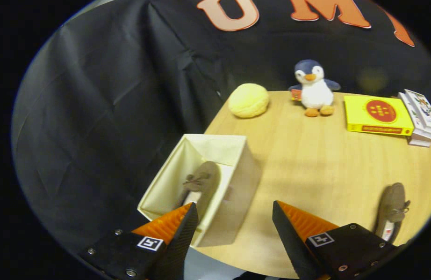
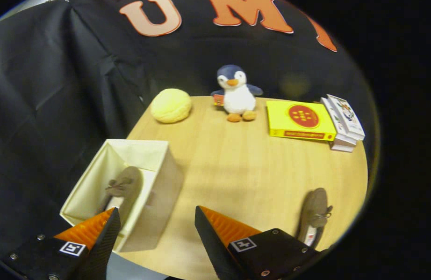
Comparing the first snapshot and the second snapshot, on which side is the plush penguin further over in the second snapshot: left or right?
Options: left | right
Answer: left
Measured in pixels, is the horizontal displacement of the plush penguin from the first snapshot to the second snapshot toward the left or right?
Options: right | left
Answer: left
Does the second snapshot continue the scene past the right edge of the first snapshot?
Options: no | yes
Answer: yes
